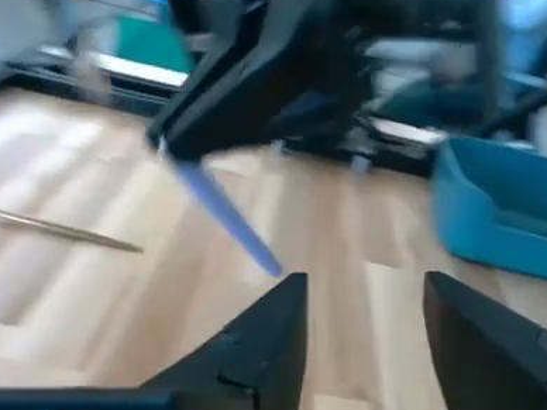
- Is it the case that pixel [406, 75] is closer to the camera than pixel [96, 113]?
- yes
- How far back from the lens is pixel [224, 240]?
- 39.1 centimetres
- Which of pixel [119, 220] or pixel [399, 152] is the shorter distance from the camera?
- pixel [119, 220]
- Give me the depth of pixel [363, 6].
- 18.0 centimetres
